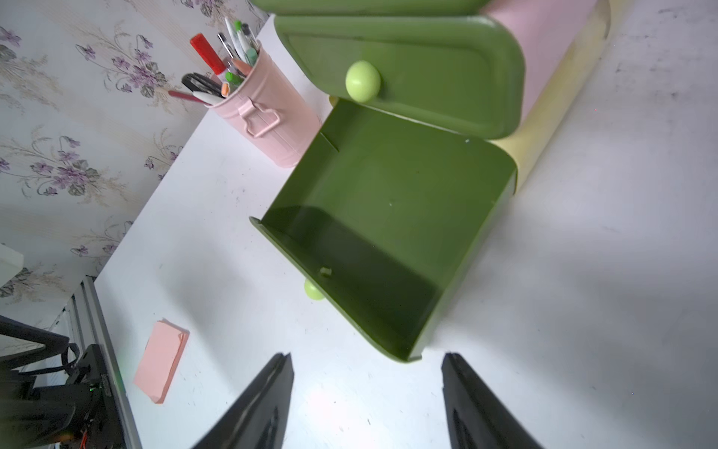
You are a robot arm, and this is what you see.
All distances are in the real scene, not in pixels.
straight-line distance point (x=344, y=263) to point (x=292, y=54)	18.4 cm.
point (x=615, y=234) observed depth	17.3 cm.
more remote of point (x=207, y=338) and point (x=96, y=99)	Point (x=96, y=99).
range to point (x=248, y=295)	30.7 cm.
real distance point (x=615, y=234) to point (x=96, y=99)	78.1 cm.
farther from viewpoint point (x=463, y=379) vs point (x=344, y=263)	Point (x=344, y=263).
depth to point (x=292, y=54)	21.9 cm.
real distance point (x=463, y=379) to point (x=248, y=295)	28.5 cm.
